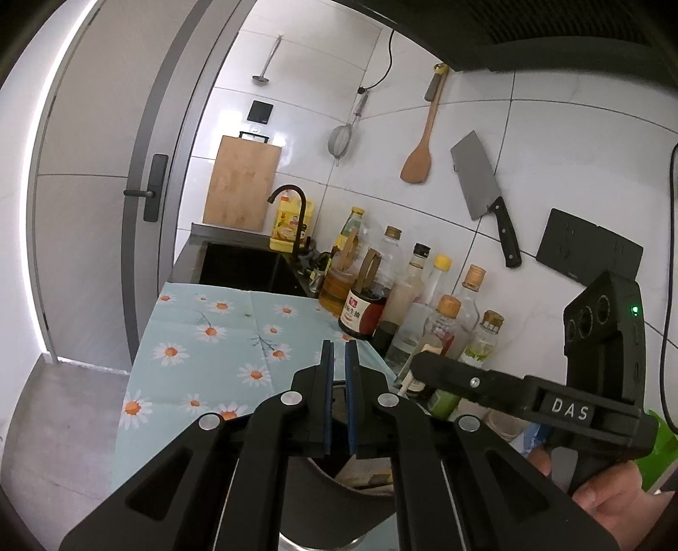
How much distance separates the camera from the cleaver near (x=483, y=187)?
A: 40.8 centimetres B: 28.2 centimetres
A
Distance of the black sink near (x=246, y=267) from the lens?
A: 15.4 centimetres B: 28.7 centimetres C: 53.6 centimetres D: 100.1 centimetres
D
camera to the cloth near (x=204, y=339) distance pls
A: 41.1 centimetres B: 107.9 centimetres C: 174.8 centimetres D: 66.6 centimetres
A
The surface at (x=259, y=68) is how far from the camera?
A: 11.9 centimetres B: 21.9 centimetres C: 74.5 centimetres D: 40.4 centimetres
C
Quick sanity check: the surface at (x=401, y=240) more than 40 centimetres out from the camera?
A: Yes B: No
A
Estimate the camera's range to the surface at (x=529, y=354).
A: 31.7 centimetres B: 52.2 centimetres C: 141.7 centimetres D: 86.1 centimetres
A
